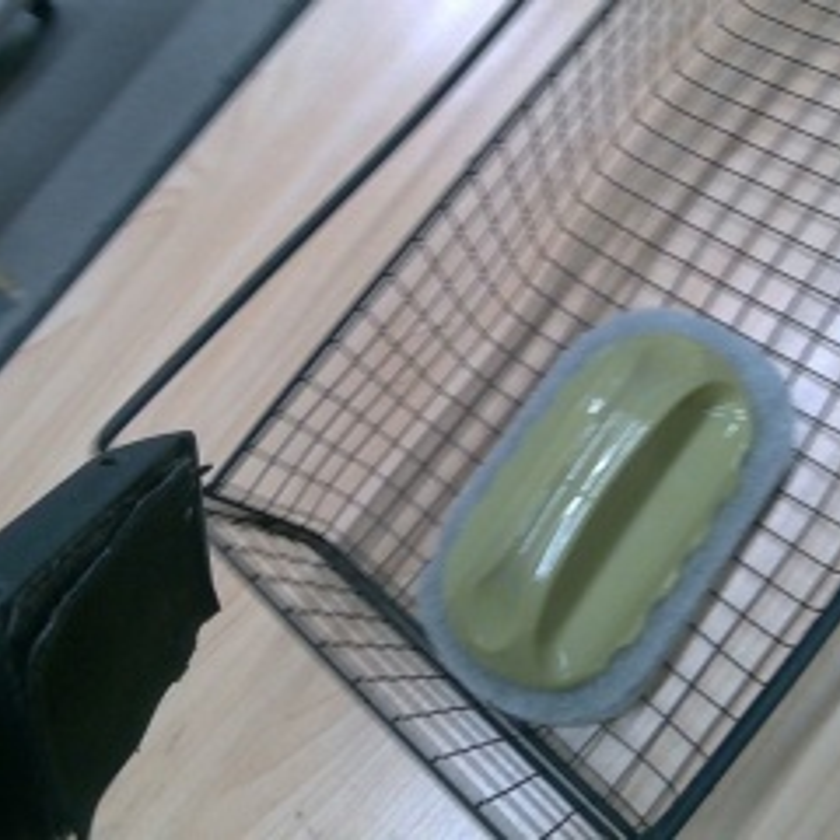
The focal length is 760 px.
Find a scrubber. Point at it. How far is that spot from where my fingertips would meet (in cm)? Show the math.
Where the fingertips would meet: at (527, 463), depth ≈ 11.2 cm
Scrubber: at (614, 495), depth ≈ 21.2 cm
Forward = object depth - fingertip depth = 21.2 - 11.2 = 10.0 cm
Right of the fingertips ≈ 3.4 cm
Down from the fingertips ≈ 1.5 cm
Straight-line distance = √(forward² + right² + down²) = √(10.0² + 3.4² + 1.5²) = 10.7 cm
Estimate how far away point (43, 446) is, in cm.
35.0
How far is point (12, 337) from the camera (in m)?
1.278
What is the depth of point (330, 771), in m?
0.256
